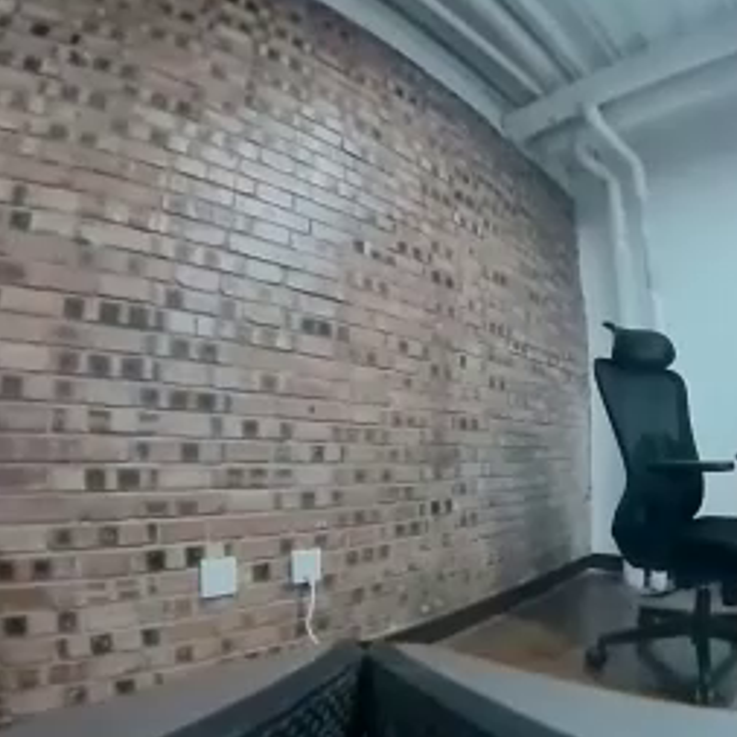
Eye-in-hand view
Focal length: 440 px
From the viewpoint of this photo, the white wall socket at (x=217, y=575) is 1.012 meters away.
